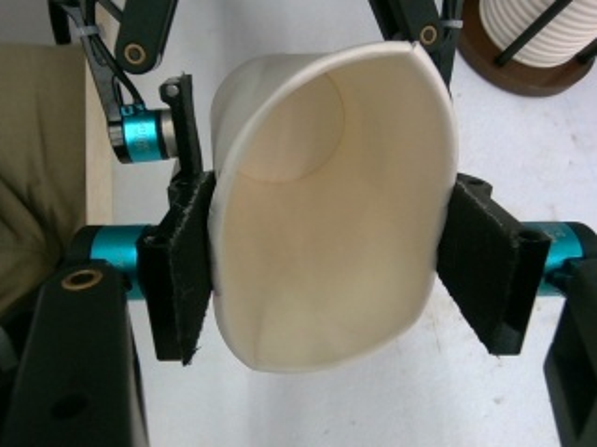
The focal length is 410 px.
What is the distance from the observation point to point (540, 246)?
2.92 inches

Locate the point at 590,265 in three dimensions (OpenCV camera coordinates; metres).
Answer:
(0.053, 0.008, 0.074)

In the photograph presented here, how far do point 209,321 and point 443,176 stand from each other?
147 mm

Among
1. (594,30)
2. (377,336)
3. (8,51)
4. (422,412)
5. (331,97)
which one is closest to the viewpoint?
(377,336)

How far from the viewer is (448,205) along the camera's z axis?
10.1cm

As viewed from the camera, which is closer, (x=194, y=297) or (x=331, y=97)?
(x=194, y=297)

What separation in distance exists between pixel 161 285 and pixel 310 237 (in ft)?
0.277

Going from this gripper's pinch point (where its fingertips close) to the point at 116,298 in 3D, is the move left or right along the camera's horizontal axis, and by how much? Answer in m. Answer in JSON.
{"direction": "left", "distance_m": 0.036}

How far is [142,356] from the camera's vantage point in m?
0.196

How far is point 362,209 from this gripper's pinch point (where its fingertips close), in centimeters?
3.6

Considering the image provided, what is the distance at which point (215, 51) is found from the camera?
0.249m

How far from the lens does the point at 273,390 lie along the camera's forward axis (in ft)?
0.660

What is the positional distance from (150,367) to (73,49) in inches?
11.39

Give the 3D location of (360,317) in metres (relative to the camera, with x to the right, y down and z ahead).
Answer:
(0.019, 0.028, 0.121)

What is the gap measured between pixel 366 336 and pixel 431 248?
31 mm

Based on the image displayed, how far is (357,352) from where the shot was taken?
0.367ft

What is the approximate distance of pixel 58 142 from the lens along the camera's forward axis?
1.041 feet

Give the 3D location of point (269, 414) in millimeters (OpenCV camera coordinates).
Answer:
(-14, 94, 198)

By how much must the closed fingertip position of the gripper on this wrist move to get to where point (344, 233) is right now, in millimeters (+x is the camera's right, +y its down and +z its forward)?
(9, -3, 33)

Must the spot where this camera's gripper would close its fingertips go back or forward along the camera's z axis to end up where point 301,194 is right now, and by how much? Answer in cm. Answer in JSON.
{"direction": "forward", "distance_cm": 5.6}

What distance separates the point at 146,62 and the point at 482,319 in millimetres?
103

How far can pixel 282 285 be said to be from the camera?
0.130 metres

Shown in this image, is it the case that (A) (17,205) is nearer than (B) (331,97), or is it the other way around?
(B) (331,97)

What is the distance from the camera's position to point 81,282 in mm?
69

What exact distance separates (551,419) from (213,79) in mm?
271

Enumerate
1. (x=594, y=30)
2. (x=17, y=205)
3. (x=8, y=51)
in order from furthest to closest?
1. (x=8, y=51)
2. (x=17, y=205)
3. (x=594, y=30)

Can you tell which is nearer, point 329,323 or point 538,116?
point 329,323
